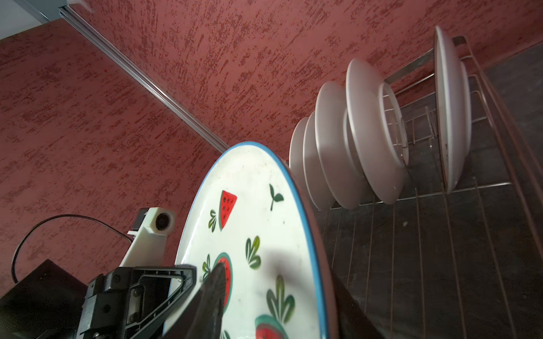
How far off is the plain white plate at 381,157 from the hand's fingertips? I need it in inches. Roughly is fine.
8 inches
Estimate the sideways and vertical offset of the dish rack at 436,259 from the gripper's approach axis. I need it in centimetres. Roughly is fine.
20 centimetres to the right; 11 centimetres down
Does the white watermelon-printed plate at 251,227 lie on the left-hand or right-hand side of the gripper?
left
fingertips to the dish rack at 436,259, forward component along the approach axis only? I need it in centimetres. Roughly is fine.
10 centimetres
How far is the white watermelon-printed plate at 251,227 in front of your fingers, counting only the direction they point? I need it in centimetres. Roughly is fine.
4 centimetres
